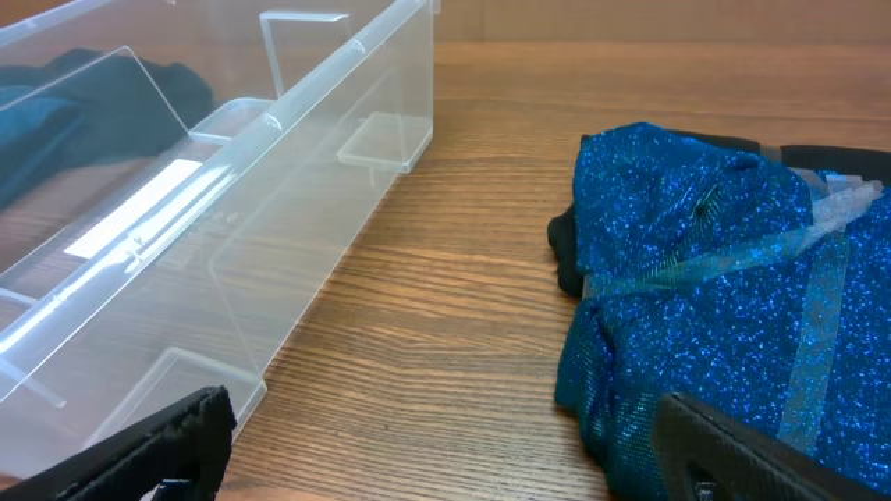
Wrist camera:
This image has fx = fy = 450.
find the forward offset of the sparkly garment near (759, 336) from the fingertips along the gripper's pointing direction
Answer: 0.070 m
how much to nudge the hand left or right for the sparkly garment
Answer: Right: 0.120 m
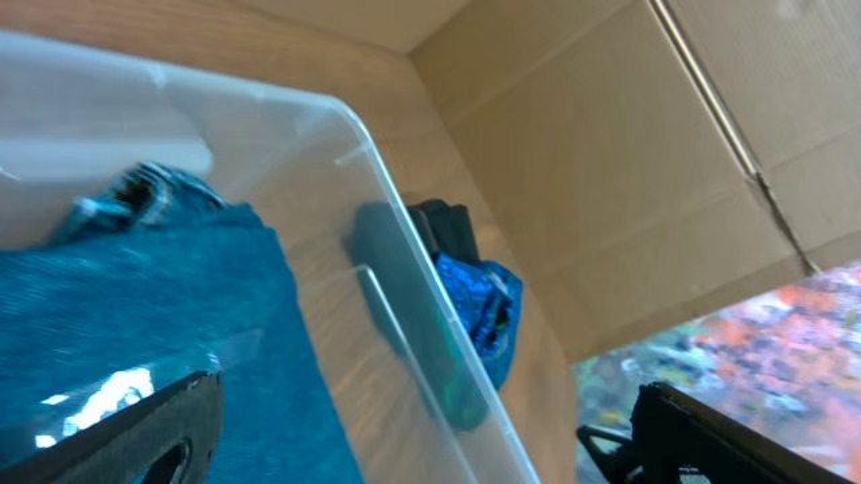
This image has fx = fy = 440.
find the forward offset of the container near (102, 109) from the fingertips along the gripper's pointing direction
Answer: 0.084 m
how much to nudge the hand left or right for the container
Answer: Left: 0.113 m
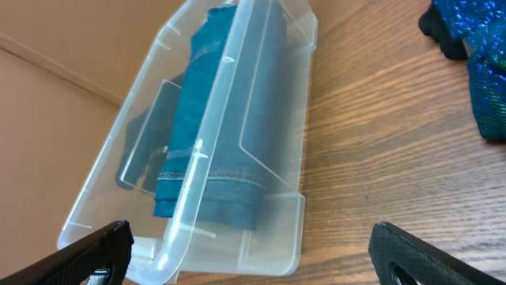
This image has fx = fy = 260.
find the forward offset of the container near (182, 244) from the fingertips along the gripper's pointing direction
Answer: 0.026 m
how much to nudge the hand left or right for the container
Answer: Left: 0.036 m
